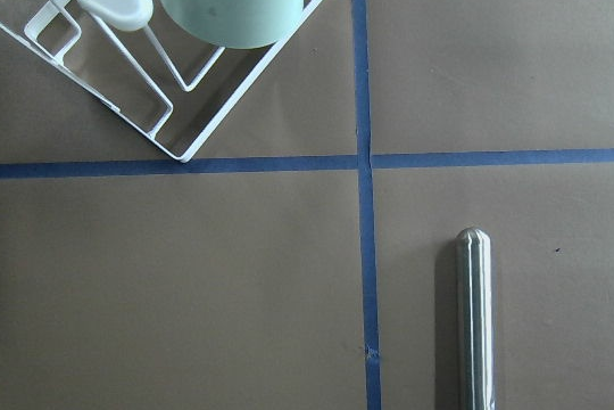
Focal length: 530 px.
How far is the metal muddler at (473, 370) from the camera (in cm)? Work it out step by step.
Actual span: about 2.1 cm
Endpoints: (461, 370), (493, 370)
Apparent span = 493 - 461 = 32 px
Depth = focal length * actual span / apparent span = 530 * 2.1 / 32 = 34.8 cm
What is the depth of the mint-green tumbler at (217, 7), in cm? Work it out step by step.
Actual span: about 6.9 cm
Endpoints: (164, 7), (303, 7)
Apparent span = 303 - 164 = 139 px
Depth = focal length * actual span / apparent span = 530 * 6.9 / 139 = 26.3 cm
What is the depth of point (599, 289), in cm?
37.9
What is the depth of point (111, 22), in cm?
20.3
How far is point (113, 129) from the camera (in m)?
0.352
